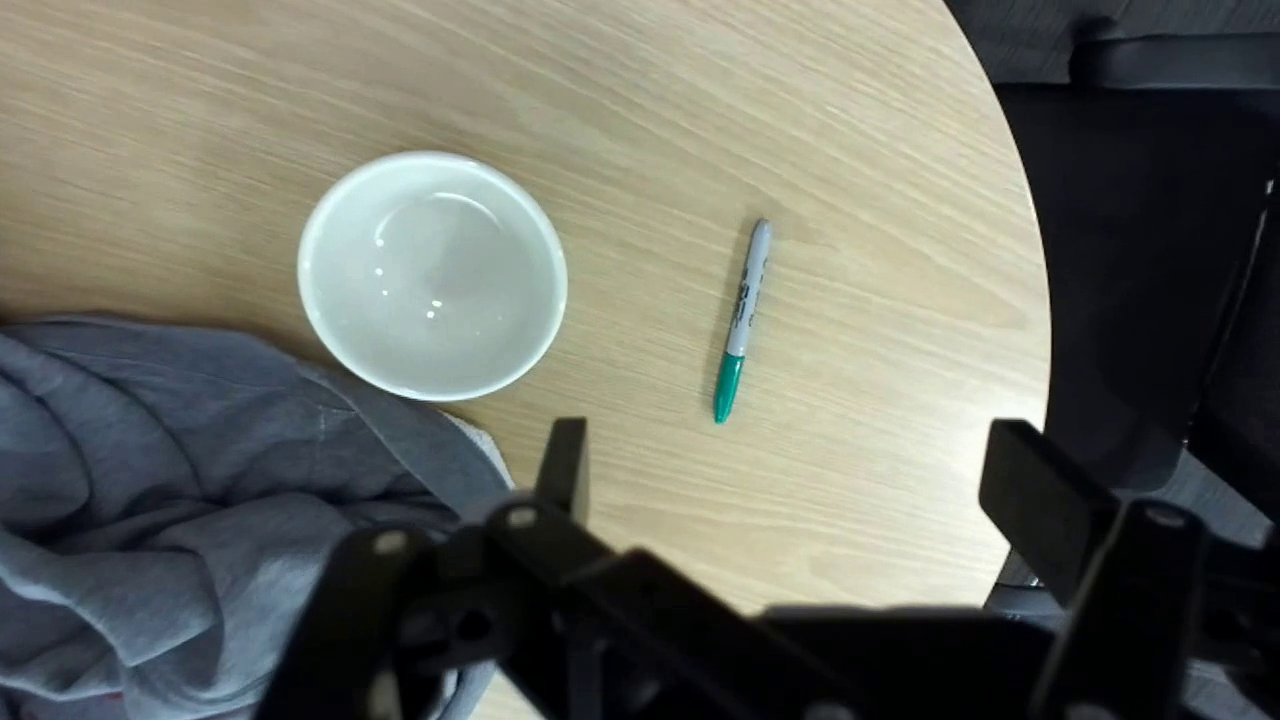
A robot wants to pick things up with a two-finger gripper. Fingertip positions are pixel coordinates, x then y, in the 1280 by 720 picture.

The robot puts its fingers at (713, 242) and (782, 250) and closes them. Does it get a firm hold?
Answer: No

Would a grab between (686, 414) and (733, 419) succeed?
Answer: No

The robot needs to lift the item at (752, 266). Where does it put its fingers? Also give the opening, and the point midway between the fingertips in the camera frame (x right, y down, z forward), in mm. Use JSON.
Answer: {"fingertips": [[711, 320], [760, 328]], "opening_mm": 32, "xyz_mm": [56, -24, 458]}

